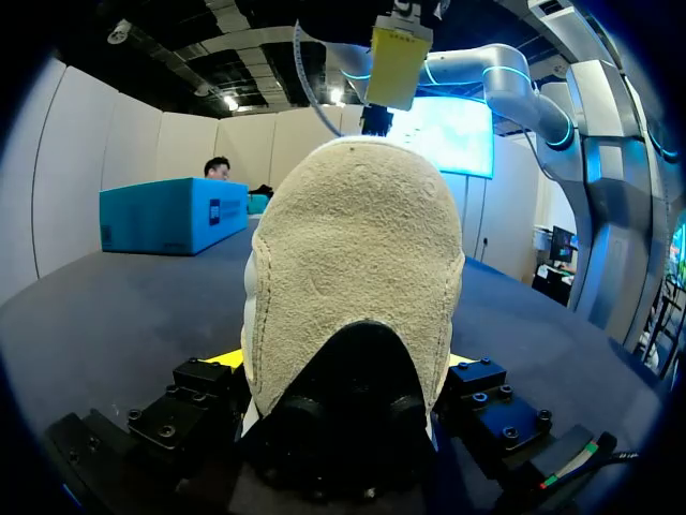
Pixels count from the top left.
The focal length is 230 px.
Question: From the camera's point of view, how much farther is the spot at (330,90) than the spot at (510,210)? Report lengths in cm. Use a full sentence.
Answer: The range offset of the spot at (330,90) beyond the spot at (510,210) is 183cm.

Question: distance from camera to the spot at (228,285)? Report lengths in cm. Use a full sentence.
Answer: From where the picture was taken, the spot at (228,285) is about 25cm away.

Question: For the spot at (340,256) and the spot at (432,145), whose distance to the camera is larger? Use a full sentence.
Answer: In this photo, of the spot at (340,256) and the spot at (432,145), the more distant one is the spot at (432,145).

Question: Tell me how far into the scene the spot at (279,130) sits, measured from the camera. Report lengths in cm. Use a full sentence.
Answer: The scene depth at the spot at (279,130) is 218cm.

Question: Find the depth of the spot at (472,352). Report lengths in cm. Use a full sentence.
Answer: The distance from the camera to the spot at (472,352) is 16cm.

